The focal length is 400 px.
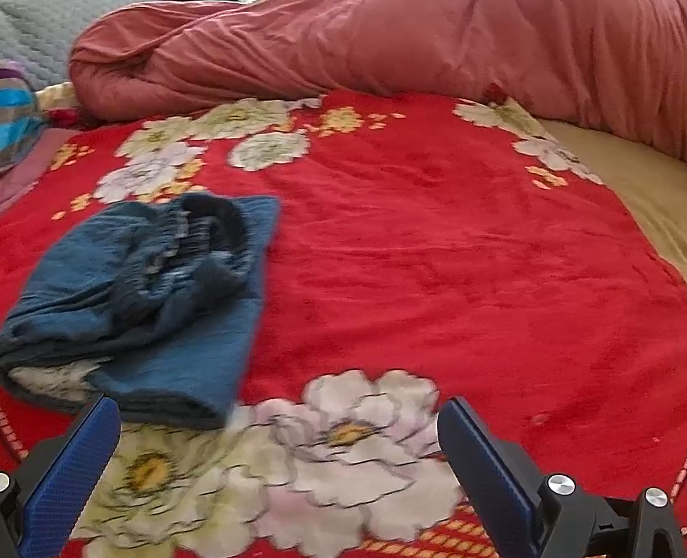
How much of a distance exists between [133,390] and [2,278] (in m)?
0.325

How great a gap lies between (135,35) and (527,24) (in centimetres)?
81.6

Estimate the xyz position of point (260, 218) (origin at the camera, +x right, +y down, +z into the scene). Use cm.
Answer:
(-6.8, -5.0, 31.7)

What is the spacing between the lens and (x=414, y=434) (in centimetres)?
17.8

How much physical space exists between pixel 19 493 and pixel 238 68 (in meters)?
0.723

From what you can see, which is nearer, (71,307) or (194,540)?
(194,540)

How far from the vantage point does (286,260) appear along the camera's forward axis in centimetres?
30.3

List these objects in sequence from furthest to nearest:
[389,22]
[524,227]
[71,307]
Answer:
[389,22] → [524,227] → [71,307]

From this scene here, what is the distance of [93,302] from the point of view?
21.1 centimetres

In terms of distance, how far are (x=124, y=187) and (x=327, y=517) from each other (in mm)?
477

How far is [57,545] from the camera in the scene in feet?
0.178

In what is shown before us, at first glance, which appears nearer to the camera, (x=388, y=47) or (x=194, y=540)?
(x=194, y=540)

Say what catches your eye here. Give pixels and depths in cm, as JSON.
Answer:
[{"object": "blanket", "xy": [444, 279], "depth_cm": 27.0}, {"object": "rolled pink-red duvet", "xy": [476, 35], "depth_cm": 54.0}, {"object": "pants", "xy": [147, 305], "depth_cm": 21.0}]

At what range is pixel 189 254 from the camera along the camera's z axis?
0.246 meters

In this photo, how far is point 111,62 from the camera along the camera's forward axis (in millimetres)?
690

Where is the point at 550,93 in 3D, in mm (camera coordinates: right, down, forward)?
(345, -294, 522)

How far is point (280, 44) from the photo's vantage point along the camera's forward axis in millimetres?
604

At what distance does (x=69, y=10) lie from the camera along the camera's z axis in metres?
0.942
